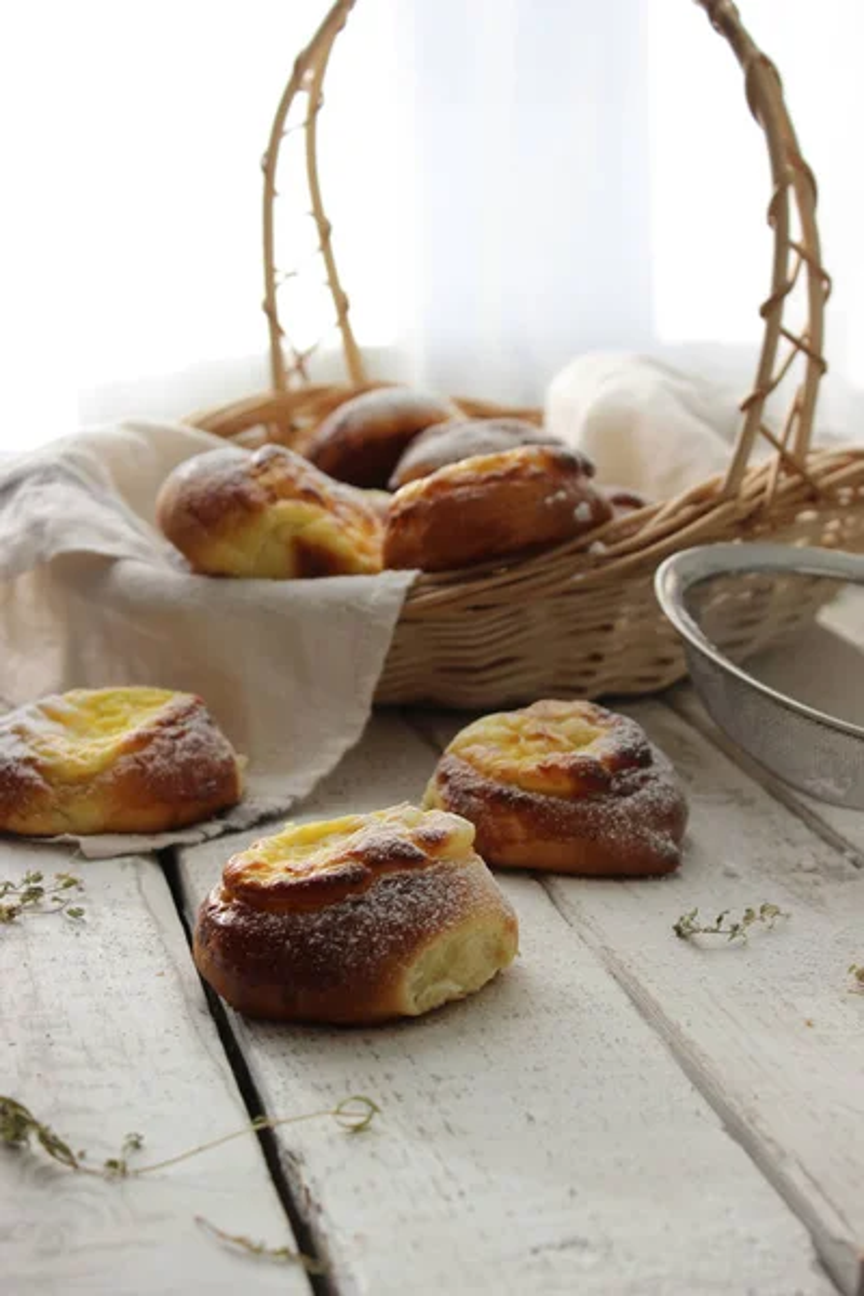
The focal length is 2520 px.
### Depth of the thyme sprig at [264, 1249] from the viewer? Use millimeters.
roughly 628 mm

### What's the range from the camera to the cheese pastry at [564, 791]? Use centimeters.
roughly 82.5 cm

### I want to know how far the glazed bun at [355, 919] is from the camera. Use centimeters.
roughly 72.7 cm

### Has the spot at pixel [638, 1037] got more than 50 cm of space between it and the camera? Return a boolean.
true

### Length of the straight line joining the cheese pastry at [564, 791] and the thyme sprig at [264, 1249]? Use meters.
roughly 0.238 m

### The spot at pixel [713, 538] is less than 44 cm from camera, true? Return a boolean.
false

